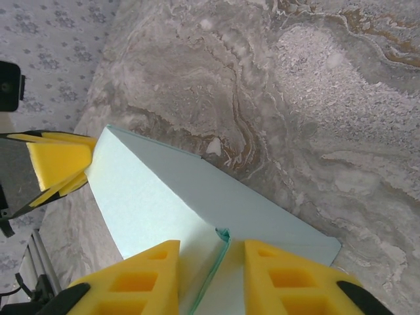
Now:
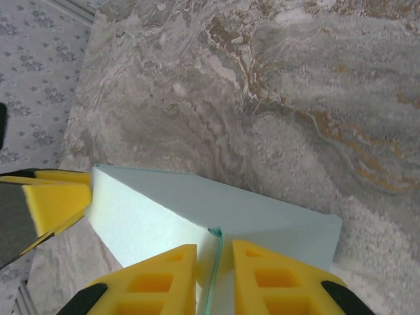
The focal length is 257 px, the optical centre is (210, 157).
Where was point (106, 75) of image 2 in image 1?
[134, 29]
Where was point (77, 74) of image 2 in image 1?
[106, 36]
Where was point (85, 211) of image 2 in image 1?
moved
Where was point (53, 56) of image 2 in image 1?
[85, 15]
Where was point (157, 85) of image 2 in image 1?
[184, 26]
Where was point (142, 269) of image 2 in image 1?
on the gripper
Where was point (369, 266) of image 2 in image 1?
[392, 145]
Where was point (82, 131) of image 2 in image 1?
[106, 83]
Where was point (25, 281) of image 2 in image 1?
[38, 229]
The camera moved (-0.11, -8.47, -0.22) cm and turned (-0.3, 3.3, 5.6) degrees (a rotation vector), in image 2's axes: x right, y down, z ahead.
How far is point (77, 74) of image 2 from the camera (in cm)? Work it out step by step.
Match in image 1: (106, 36)
Lens distortion: small
Without the rotation = (106, 36) rotated by (0.3, -3.3, -5.6) degrees = (76, 43)
Shift in y = 43 - 74 = -31 px
Pixels from centre = 43 - 157 = -114 px
Depth = (focal length * move down - pixels from centre * move ahead) / shift = (257 * (-8.47) - (-114) * (-0.22)) / (-31) = (-2176.79 - 25.08) / (-31) = -2201.87 / (-31) = 71.0 cm
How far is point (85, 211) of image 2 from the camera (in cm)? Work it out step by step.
Match in image 1: it moved, so can't triangulate
Depth: about 19.6 cm
